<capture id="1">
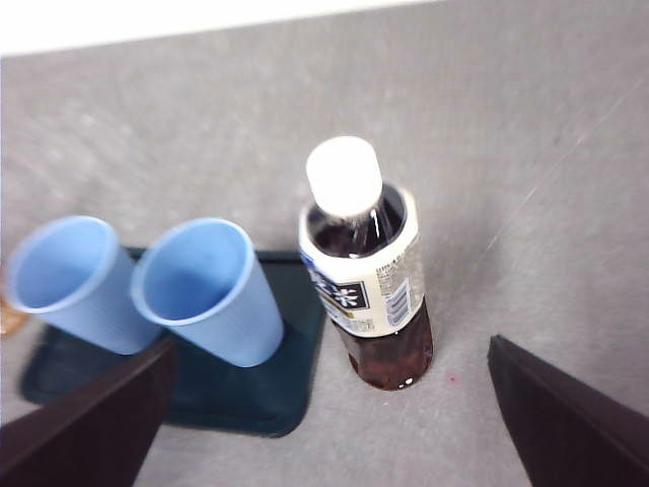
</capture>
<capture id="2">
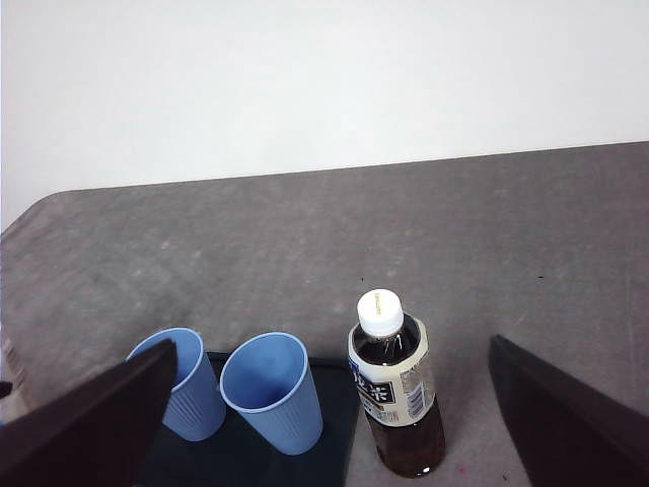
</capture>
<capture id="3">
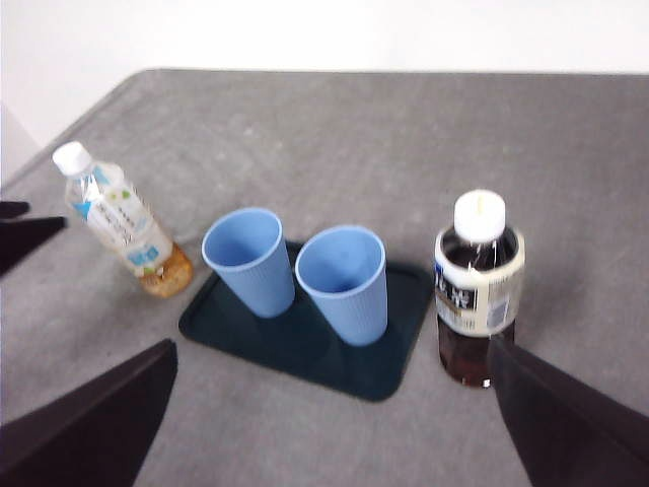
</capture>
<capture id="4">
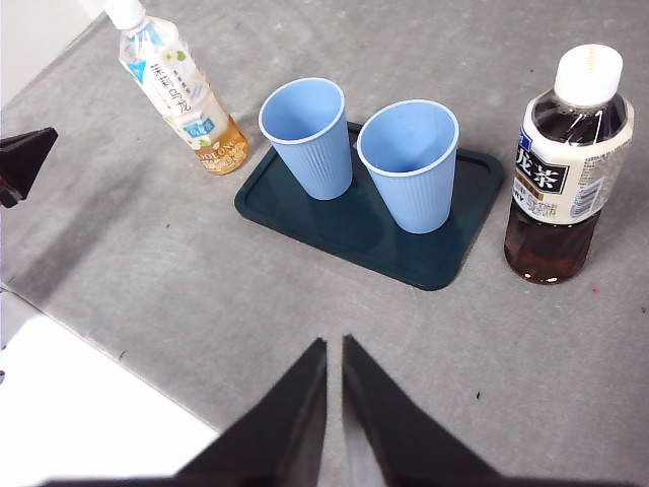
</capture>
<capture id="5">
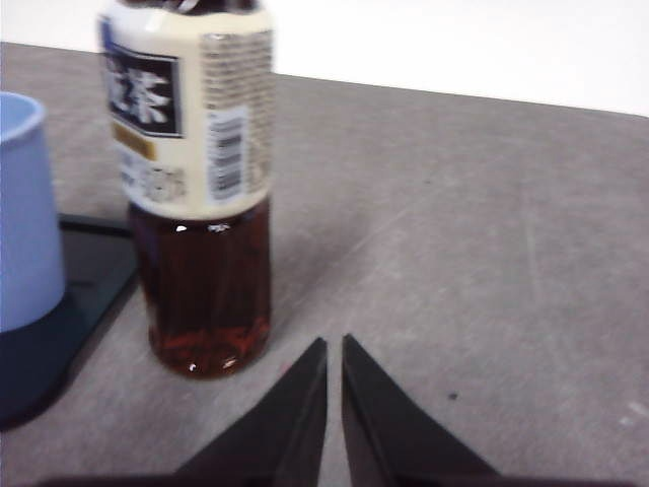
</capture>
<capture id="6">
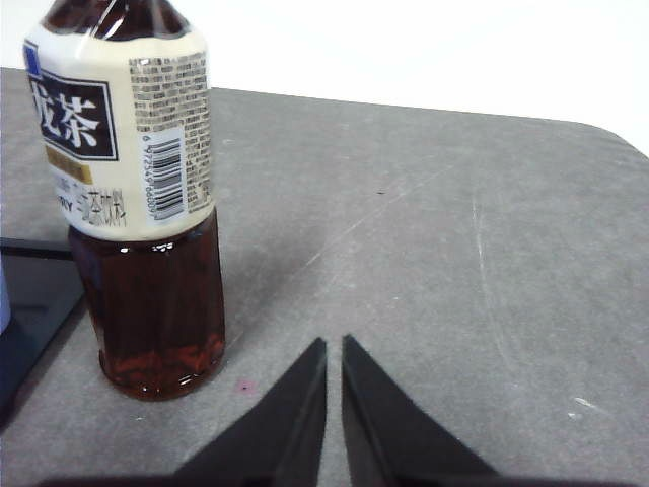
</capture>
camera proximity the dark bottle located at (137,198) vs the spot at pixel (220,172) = The dark bottle located at (137,198).
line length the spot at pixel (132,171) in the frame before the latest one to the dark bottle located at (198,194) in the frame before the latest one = 0.027m.
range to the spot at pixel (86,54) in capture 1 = 0.737m.
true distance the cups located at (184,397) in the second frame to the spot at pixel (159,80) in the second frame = 0.582m.
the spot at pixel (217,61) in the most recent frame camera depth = 0.648m.
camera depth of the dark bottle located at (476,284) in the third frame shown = 0.301m.
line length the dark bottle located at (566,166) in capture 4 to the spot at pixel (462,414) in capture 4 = 0.205m.
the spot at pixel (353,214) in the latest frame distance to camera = 0.410m.
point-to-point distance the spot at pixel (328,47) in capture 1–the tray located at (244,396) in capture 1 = 0.465m.
